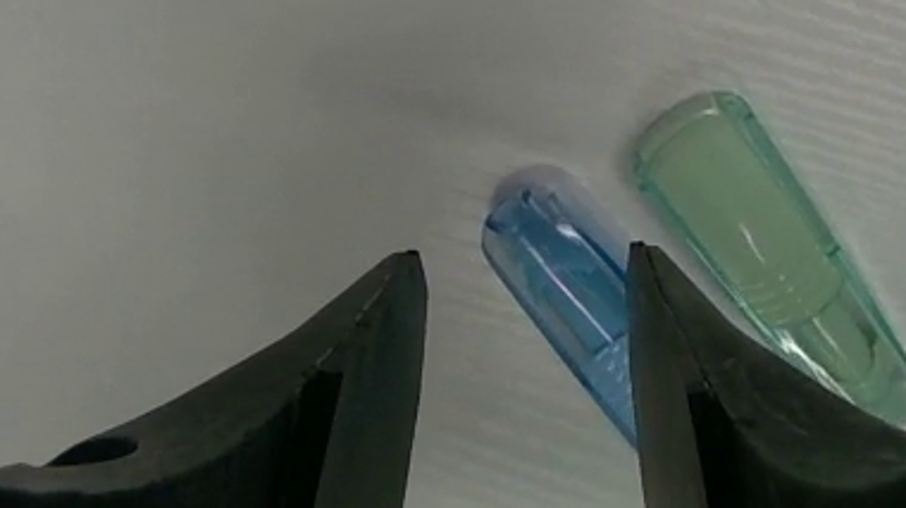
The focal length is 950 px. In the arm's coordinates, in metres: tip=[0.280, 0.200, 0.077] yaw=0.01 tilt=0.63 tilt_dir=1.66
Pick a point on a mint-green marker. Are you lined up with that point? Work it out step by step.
Mint-green marker: pixel (709, 168)
Going straight down, the gripper lands at: (548, 175)
Gap right in the picture: about 0.033 m
Gap up in the picture: about 0.005 m
Picture right, in the arm's axes = (cos(yaw), sin(yaw)) = (cos(0.01), sin(0.01)) = (1.000, 0.010)
Picture up, in the arm's axes = (-sin(yaw), cos(yaw)) = (-0.010, 1.000)
Move = gap right * picture right + gap up * picture up = 0.033 * (1.000, 0.010) + 0.005 * (-0.010, 1.000) = (0.033, 0.005) m
New position = tip + move = (0.280, 0.200) + (0.033, 0.005) = (0.313, 0.205) m
Distance to move = sqrt(0.033^2 + 0.005^2) = 0.033 m
Lined up (within 0.02 m)? 0.033 >= 0.02, so no
